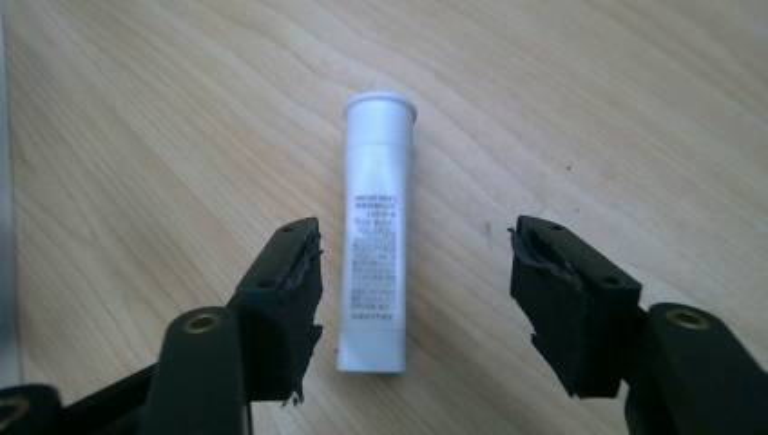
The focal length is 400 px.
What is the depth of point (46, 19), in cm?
17.8
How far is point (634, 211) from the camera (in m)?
0.14
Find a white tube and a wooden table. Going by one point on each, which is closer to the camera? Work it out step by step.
White tube: at (375, 238), depth ≈ 12.1 cm
Wooden table: at (587, 109), depth ≈ 15.9 cm
Comparison: 12.1 < 15.9
Closer to the camera: white tube
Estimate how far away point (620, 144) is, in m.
0.15
